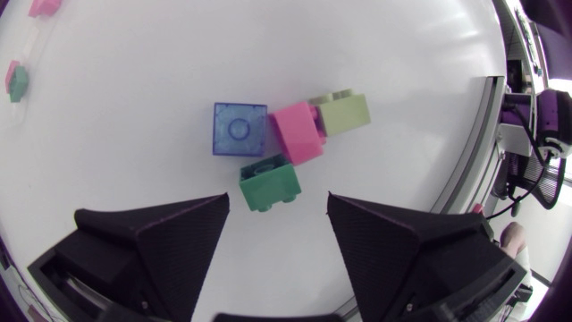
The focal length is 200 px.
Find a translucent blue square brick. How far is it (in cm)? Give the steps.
Pixel: (239, 128)
Endpoints: (214, 128), (265, 130)
Size in pixels = √((265 − 214)² + (130 − 128)²) = 51 px
Actual size ≈ 3.0 cm
Depth = focal length × actual size / size in pixels = 200 × 3.0 / 51 = 11.8 cm
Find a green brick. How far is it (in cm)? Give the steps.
Pixel: (269, 183)
Endpoints: (243, 193), (295, 174)
Size in pixels = √((295 − 243)² + (193 − 174)²) = 55 px
Actual size ≈ 3.1 cm
Depth = focal length × actual size / size in pixels = 200 × 3.1 / 55 = 11.3 cm
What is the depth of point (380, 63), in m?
0.143
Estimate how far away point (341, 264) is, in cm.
16.8
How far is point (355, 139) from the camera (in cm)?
14.9
